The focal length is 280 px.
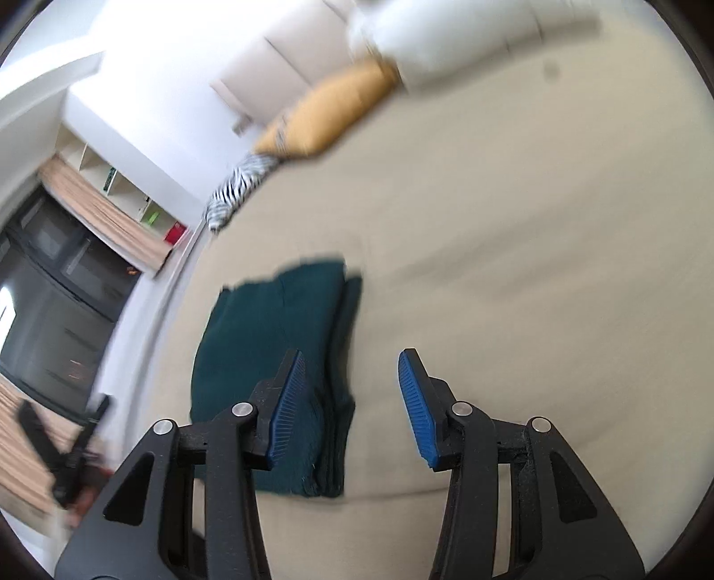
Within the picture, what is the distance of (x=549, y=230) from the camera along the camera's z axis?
0.515 ft

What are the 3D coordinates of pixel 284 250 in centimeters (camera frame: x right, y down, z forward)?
(-9.3, -5.2, 39.0)

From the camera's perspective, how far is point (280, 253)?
0.39m

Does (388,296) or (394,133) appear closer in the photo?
(388,296)

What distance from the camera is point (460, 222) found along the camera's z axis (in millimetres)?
215

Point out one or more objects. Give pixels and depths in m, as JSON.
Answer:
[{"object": "garment", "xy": [272, 343], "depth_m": 0.238}]

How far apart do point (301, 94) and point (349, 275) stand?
1738 mm

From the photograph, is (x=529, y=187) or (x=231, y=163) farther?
(x=231, y=163)

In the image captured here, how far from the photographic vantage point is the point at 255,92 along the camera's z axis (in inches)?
57.10

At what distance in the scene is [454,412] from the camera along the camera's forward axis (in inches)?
2.82

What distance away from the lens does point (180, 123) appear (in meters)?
1.64

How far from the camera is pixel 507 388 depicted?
129mm

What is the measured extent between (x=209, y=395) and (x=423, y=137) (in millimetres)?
414

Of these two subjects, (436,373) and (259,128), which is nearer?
(436,373)

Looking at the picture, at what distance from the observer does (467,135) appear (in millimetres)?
272

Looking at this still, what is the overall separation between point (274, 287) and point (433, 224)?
0.562 ft

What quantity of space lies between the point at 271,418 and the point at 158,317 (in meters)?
1.58

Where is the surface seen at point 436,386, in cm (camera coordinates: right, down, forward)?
(3.0, 3.4, 8.7)
